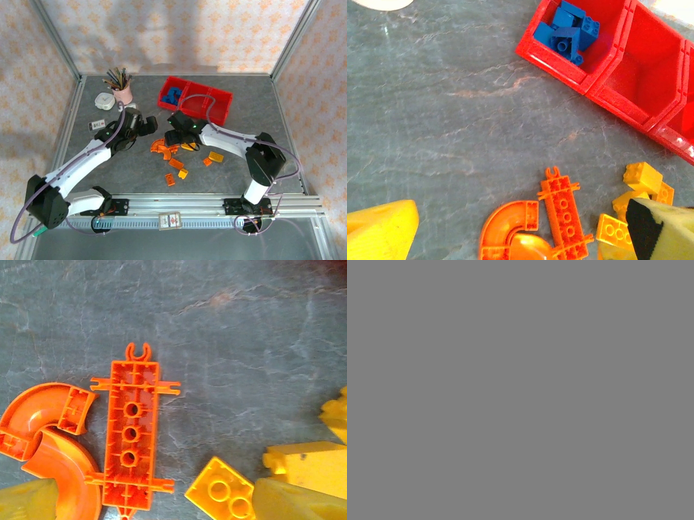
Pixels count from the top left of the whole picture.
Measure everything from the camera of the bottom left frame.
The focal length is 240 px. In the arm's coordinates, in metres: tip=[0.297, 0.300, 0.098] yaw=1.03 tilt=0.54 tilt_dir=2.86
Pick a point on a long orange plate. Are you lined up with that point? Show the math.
Long orange plate: pixel (131, 438)
Spot straight below the gripper: (172, 456)
Gap right in the image: about -0.025 m
Gap up in the image: about 0.014 m
Image right, in the arm's axes = (cos(yaw), sin(yaw)) = (cos(1.03), sin(1.03)) = (0.515, 0.857)
Image up, in the arm's axes = (-sin(yaw), cos(yaw)) = (-0.857, 0.515)
Move = gap right * image right + gap up * image up = -0.025 * (0.515, 0.857) + 0.014 * (-0.857, 0.515) = (-0.025, -0.014) m
Target = tip + move = (0.297, 0.300) + (-0.025, -0.014) = (0.272, 0.286) m
Length of the move = sqrt((-0.025)^2 + (-0.014)^2) = 0.029 m
Lined up (within 0.02 m)? 0.029 >= 0.02, so no
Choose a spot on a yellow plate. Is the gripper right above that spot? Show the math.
Yellow plate: pixel (225, 494)
Spot straight below the gripper: (172, 456)
Gap right in the image: about 0.036 m
Gap up in the image: about -0.021 m
Image right, in the arm's axes = (cos(yaw), sin(yaw)) = (cos(1.03), sin(1.03)) = (0.515, 0.857)
Image up, in the arm's axes = (-sin(yaw), cos(yaw)) = (-0.857, 0.515)
Move = gap right * image right + gap up * image up = 0.036 * (0.515, 0.857) + (-0.021) * (-0.857, 0.515) = (0.037, 0.020) m
Target = tip + move = (0.297, 0.300) + (0.037, 0.020) = (0.334, 0.320) m
Length of the move = sqrt(0.037^2 + 0.020^2) = 0.042 m
Lined up (within 0.02 m)? 0.042 >= 0.02, so no
